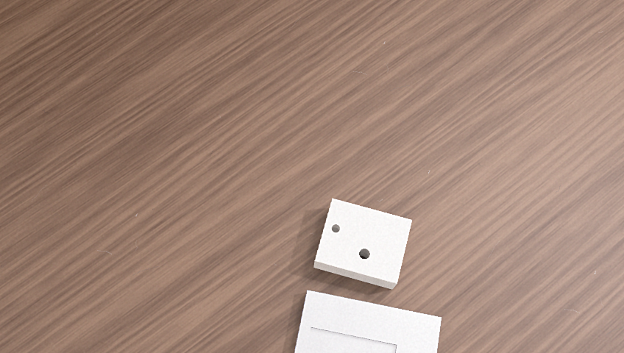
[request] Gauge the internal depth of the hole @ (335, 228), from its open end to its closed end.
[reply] 1.0 centimeters
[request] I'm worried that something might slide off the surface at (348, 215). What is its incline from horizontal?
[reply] 0°
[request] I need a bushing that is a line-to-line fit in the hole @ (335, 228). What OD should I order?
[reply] 0.7 centimeters
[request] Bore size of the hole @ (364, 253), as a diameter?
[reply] 0.9 centimeters
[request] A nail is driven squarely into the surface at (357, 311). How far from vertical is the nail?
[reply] 0°
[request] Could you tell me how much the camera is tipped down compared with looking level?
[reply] 71°
